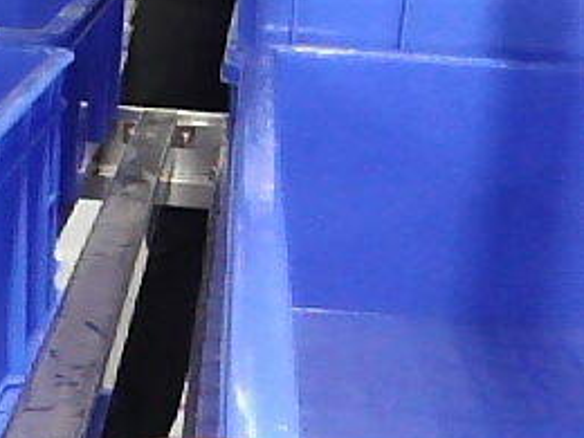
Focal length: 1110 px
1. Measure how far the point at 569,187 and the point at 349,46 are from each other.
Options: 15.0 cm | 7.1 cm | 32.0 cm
15.0 cm
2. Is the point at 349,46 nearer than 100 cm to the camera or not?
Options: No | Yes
Yes
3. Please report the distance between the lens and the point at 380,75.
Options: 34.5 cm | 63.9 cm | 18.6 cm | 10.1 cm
63.9 cm
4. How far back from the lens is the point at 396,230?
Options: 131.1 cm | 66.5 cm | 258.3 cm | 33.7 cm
66.5 cm
